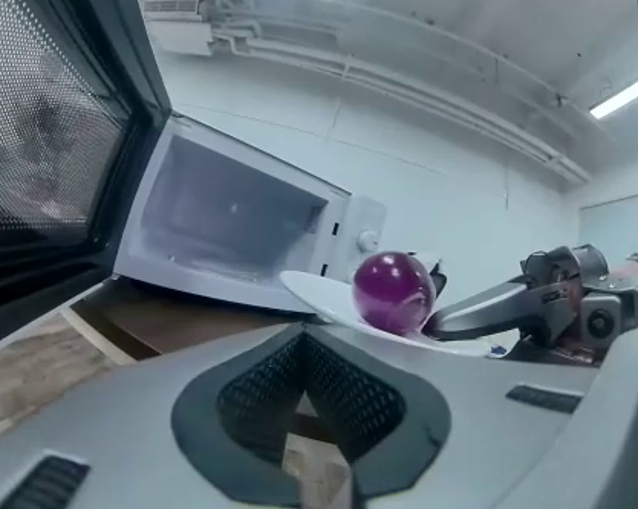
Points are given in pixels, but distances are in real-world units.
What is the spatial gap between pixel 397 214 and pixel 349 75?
1555mm

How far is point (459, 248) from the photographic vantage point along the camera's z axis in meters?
2.40

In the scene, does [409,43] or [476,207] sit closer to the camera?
[409,43]

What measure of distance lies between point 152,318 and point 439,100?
279.3 centimetres

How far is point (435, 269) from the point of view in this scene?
1.89m

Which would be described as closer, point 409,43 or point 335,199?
point 335,199

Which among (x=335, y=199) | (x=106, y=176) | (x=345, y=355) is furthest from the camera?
(x=335, y=199)

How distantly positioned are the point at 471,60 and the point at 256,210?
10.242 ft

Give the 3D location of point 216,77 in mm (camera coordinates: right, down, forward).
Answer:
(-1326, -2224, 2238)

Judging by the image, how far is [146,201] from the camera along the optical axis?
25.4 centimetres

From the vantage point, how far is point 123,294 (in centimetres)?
24.6

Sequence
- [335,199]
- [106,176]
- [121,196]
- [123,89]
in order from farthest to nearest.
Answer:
[335,199] → [121,196] → [106,176] → [123,89]

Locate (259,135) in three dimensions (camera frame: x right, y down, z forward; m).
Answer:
(-0.671, -1.319, 2.296)

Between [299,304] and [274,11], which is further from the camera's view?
[274,11]

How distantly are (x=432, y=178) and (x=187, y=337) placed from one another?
9.026ft

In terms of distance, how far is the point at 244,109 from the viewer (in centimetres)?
227.7

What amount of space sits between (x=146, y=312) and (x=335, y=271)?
0.972 ft

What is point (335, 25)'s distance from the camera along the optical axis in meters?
1.75

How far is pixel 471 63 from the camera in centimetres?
181.8

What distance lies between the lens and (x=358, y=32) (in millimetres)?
1772

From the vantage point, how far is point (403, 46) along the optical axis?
71.39 inches

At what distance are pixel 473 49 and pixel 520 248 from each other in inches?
98.27

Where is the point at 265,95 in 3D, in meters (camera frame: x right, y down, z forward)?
(-0.639, -1.873, 2.282)
